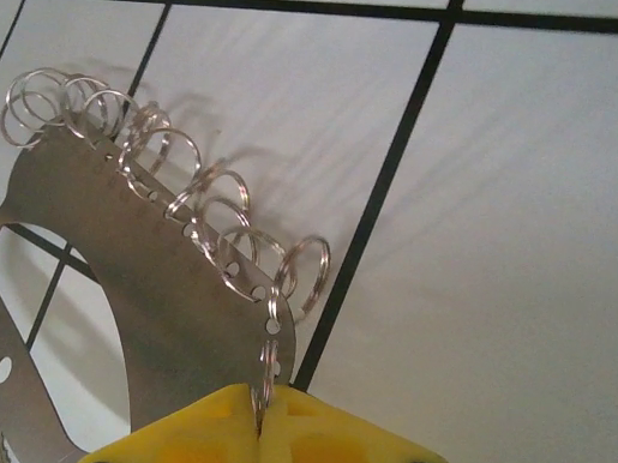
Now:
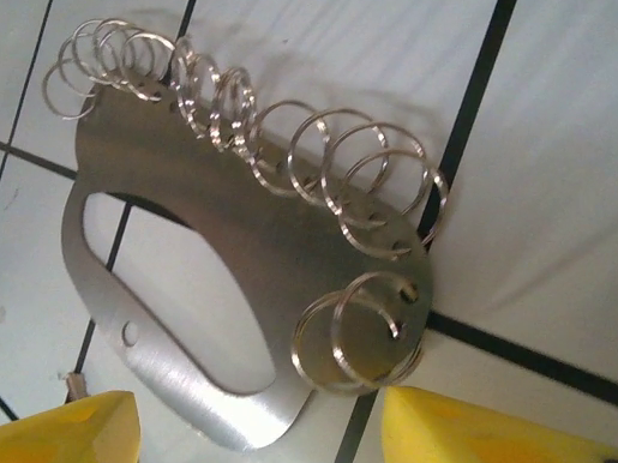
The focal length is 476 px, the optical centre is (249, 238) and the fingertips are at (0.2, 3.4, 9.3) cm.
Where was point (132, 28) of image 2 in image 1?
[84, 78]
